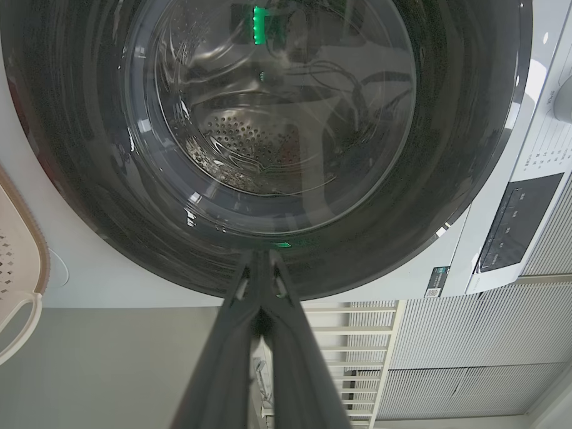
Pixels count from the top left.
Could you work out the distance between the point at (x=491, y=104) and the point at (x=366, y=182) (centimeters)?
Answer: My estimate is 14 centimeters.
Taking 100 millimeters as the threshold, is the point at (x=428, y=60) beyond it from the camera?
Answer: yep
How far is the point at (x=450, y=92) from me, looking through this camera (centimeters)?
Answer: Approximately 28 centimeters.
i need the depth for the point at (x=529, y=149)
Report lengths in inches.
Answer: 13 inches from the camera.
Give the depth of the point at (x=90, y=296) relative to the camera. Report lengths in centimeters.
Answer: About 49 centimeters from the camera.
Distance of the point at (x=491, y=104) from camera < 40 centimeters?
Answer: yep
